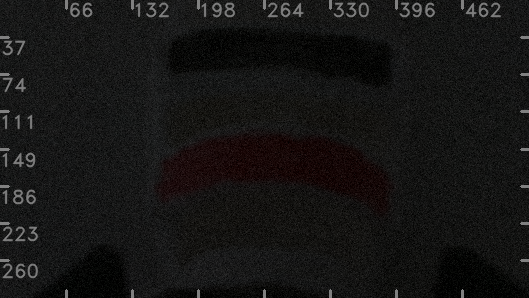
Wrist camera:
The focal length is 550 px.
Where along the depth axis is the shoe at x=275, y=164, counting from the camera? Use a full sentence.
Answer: The camera sees the shoe at x=275, y=164 at a depth of 0.094 m.
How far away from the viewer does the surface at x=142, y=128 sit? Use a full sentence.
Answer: The camera sees the surface at x=142, y=128 at a depth of 0.153 m.
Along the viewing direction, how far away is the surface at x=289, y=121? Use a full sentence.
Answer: From where the picture was taken, the surface at x=289, y=121 is about 0.100 m away.
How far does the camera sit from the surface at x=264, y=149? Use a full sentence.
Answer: The depth at the surface at x=264, y=149 is 0.094 m.
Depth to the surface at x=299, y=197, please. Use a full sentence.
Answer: From the viewpoint of this photo, the surface at x=299, y=197 is 0.095 m away.
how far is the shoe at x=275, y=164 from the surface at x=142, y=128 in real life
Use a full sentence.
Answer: The distance from the surface at x=142, y=128 to the shoe at x=275, y=164 is 0.070 m.
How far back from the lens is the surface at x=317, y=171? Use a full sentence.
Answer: The depth of the surface at x=317, y=171 is 0.095 m.
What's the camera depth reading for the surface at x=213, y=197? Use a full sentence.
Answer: From the lens, the surface at x=213, y=197 is about 0.095 m away.
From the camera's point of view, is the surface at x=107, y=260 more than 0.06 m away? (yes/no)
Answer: Yes
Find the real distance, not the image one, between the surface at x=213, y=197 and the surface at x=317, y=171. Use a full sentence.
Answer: Going straight from the surface at x=213, y=197 to the surface at x=317, y=171 covers 0.019 m.
